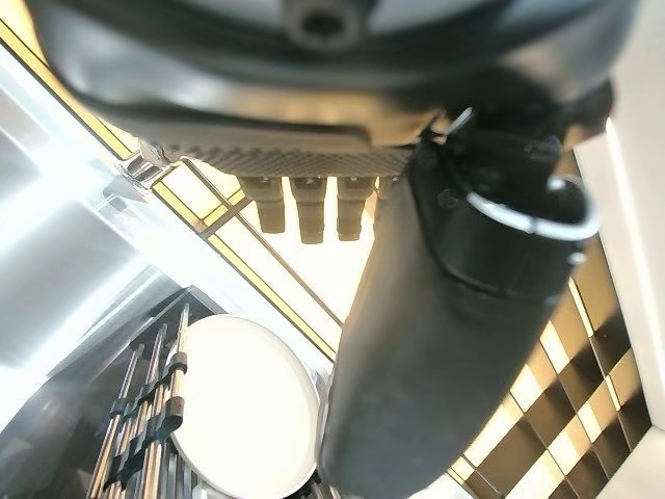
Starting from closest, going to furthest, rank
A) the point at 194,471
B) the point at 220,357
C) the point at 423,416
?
the point at 423,416
the point at 194,471
the point at 220,357

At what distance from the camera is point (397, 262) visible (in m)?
0.061

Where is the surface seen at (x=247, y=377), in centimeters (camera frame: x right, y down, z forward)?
(-11.6, 13.4, 37.2)

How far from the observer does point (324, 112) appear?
5.1 centimetres

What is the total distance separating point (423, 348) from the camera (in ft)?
0.206

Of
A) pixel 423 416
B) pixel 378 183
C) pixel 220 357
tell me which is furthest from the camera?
pixel 220 357

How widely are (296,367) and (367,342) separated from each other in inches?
15.75

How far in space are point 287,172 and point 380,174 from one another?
0.079 ft

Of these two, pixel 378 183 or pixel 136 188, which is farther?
pixel 136 188

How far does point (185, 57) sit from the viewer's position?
0.043 m

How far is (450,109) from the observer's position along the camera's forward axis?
0.052 meters

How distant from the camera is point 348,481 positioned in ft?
0.313

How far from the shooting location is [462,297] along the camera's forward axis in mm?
55

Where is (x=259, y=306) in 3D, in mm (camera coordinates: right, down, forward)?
(-134, 65, 481)

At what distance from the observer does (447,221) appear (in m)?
0.052

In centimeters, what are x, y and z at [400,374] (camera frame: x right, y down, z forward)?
(1.2, 2.4, 6.8)

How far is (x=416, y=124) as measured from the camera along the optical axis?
5.5cm

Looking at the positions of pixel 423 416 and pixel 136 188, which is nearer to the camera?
pixel 423 416

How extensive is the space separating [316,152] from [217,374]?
34.5 centimetres

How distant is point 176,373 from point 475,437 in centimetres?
30.3

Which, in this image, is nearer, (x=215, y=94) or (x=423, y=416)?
(x=215, y=94)

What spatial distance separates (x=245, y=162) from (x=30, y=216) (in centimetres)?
41.6

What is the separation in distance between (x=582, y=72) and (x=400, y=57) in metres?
0.028
